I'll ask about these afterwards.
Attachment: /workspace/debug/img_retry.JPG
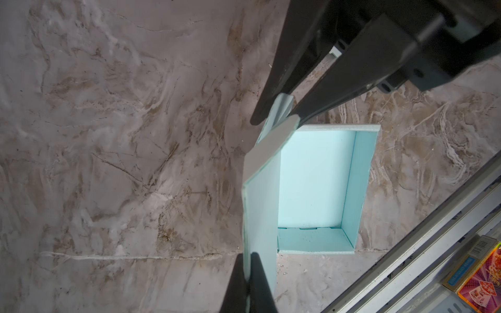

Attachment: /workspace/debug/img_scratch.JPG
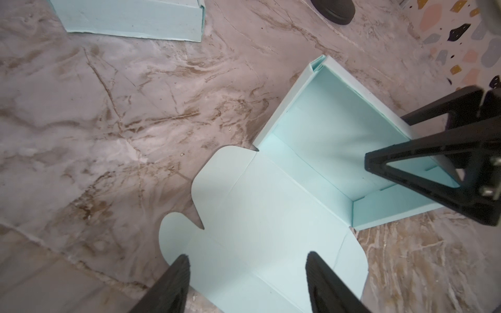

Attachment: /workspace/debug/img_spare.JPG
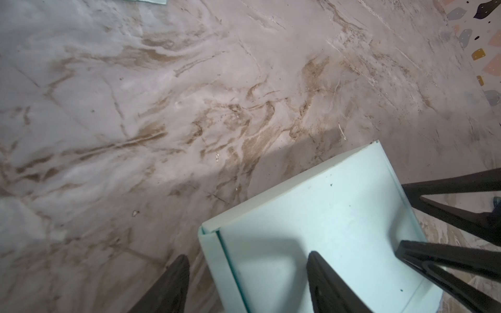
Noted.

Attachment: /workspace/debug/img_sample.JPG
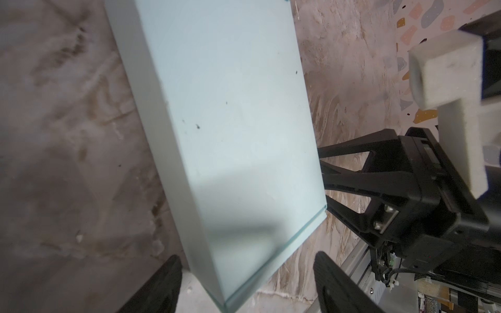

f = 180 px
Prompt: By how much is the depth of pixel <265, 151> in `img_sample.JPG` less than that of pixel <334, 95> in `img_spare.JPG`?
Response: 10.6 cm

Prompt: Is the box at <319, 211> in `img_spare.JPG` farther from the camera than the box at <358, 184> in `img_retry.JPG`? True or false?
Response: False

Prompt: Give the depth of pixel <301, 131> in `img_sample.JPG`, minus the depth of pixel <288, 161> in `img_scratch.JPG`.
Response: -10.4 cm

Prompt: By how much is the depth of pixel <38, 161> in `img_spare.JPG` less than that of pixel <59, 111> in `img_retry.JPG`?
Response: 17.7 cm

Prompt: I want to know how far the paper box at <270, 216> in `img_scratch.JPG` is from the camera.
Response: Approx. 19.6 cm

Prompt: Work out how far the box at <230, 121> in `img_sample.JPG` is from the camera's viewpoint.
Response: Approx. 8.8 cm

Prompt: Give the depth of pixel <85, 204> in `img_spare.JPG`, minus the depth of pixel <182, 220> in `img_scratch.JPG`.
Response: -6.7 cm

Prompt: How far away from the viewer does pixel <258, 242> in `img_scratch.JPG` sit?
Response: Approx. 18.4 cm

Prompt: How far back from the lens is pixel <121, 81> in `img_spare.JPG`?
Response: Approx. 12.6 cm

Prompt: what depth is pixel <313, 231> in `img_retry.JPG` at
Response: Approx. 26.5 cm

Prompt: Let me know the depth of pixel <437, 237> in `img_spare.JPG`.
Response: Approx. 21.6 cm

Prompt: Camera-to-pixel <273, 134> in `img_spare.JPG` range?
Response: Approx. 16.3 cm

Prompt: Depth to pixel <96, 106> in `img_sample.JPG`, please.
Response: Approx. 8.7 cm

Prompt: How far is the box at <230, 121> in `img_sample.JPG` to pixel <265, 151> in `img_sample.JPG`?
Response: Approx. 2.6 cm

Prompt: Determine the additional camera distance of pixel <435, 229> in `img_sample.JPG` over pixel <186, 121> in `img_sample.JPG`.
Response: Approx. 3.9 cm

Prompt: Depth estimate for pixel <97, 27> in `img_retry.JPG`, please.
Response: Approx. 27.1 cm

